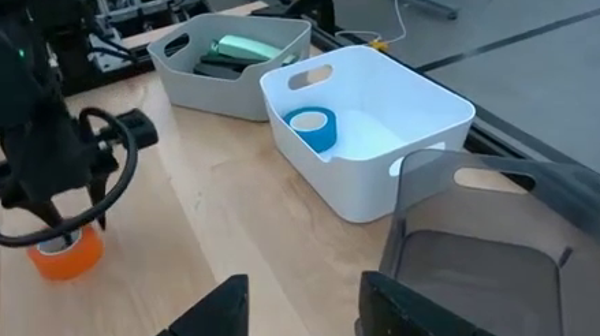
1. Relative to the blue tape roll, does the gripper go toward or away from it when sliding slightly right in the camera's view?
toward
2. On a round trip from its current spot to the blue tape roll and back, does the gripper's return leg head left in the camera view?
yes
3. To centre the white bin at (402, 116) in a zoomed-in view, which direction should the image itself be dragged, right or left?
left
